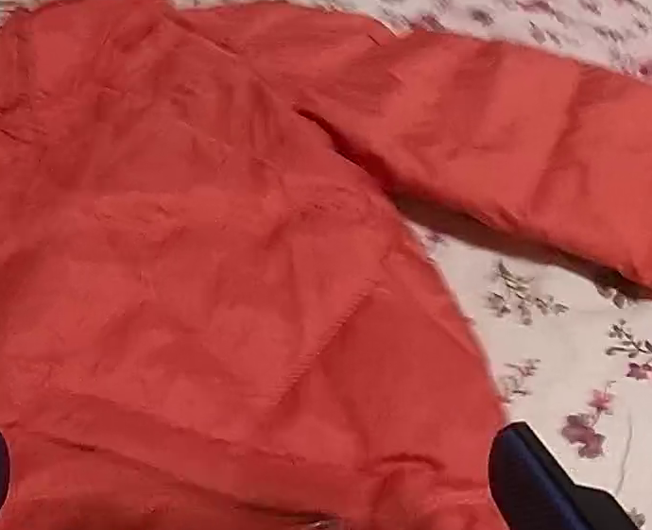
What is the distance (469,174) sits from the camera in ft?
0.84

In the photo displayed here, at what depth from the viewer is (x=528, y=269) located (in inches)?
10.05

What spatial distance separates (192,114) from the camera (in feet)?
1.00

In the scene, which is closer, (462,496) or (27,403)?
(462,496)

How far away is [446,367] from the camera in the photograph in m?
0.20

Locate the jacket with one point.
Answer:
[105, 251]

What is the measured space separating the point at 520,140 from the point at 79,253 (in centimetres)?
21.5

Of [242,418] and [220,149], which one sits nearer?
[242,418]

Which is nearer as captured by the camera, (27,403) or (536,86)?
(27,403)

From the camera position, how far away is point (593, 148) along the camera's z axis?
0.849 feet

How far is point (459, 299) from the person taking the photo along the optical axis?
251 millimetres

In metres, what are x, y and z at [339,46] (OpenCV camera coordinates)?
(0.011, -0.135, 0.343)

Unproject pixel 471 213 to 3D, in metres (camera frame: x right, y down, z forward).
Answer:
(0.066, -0.023, 0.256)

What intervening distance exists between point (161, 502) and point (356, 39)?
289 mm

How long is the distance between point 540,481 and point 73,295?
19.9 cm

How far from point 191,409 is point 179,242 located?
78 millimetres

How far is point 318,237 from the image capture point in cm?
24.0

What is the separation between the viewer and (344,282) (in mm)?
226
